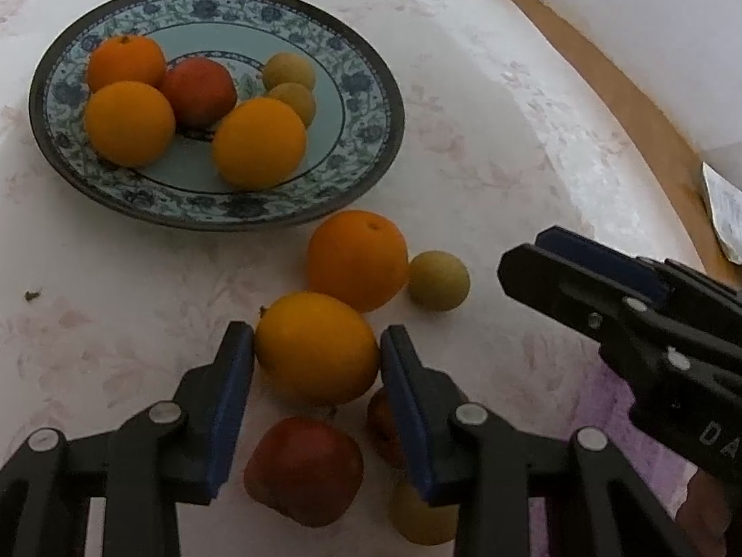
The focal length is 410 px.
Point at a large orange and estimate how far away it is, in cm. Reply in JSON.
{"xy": [358, 256], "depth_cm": 12.7}
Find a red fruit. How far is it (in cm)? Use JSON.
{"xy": [305, 469], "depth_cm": 9.2}
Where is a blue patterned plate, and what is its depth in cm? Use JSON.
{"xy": [238, 27], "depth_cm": 21.8}
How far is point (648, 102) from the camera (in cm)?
43.5
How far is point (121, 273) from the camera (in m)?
0.134
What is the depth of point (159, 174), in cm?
15.3
